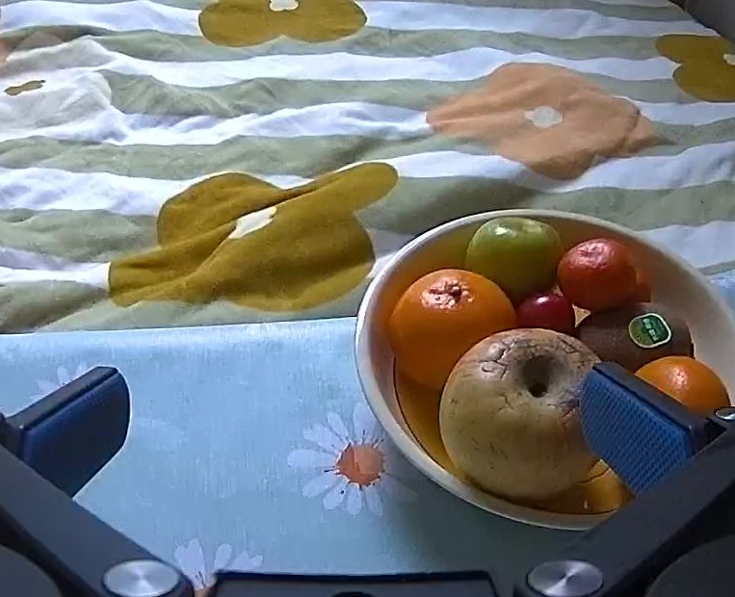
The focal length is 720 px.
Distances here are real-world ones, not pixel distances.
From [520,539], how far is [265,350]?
162mm

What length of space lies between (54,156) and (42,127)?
0.073m

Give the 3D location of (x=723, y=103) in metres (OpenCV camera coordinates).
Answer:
(0.514, -0.266, 0.913)

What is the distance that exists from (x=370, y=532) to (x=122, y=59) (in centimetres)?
85.8

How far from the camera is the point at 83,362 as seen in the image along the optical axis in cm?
36.0

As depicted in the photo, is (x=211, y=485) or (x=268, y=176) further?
(x=268, y=176)

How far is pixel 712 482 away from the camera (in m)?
0.082

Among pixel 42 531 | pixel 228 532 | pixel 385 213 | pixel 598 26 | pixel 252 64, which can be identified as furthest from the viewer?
pixel 598 26

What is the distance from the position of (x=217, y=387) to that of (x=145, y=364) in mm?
42

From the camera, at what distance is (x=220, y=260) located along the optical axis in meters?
0.663

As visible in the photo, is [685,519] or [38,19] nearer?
[685,519]

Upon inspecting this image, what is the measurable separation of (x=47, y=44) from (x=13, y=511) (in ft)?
3.585

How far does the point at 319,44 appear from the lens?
99.8 cm

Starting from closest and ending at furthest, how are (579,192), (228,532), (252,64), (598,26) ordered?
1. (228,532)
2. (579,192)
3. (252,64)
4. (598,26)

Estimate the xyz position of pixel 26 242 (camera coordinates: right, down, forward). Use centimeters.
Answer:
(-36.5, -5.3, 70.9)

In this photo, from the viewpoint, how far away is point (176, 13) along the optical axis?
1.051 meters

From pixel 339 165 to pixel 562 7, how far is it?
607 mm

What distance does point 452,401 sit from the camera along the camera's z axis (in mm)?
280

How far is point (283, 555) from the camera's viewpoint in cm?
29.3

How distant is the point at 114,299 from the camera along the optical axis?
645mm

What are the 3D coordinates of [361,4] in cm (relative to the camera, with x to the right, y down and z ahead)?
(-0.8, -46.6, 107.7)

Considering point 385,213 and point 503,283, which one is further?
point 385,213

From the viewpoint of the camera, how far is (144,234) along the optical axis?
0.725m
